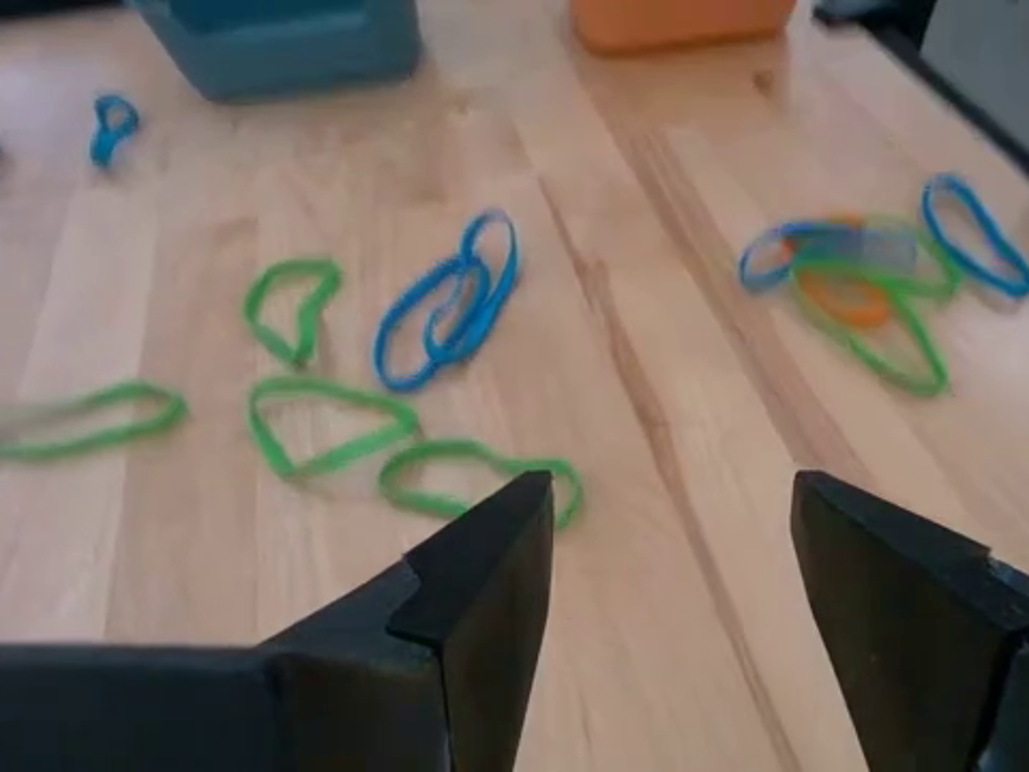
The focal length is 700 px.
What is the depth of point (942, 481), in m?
0.24
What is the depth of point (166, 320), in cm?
30.2
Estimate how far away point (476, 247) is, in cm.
32.4
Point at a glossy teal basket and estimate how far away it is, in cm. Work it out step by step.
Location: (256, 50)
Opposite edges: (168, 50), (421, 50)
Size in the image = 421 - 168 = 253 px
Physical size: about 13.6 cm
Depth = focal length * physical size / size in the image = 700 * 13.6 / 253 = 37.6 cm
